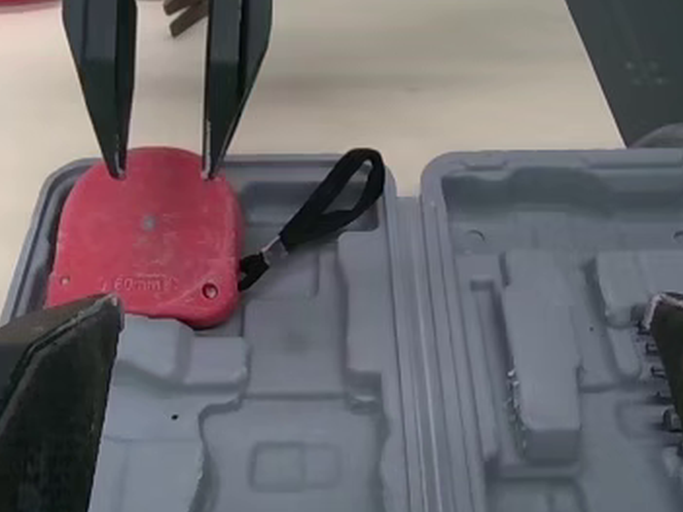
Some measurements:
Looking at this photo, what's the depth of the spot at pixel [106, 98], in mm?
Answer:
Around 189 mm.
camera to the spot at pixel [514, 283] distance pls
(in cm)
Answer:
I'd estimate 23.2 cm.
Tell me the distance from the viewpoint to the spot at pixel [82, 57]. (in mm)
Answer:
That's 188 mm.
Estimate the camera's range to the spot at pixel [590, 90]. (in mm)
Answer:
303 mm from the camera.
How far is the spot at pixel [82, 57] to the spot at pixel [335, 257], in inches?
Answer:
I'd say 3.9 in.
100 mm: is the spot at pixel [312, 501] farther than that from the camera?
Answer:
yes
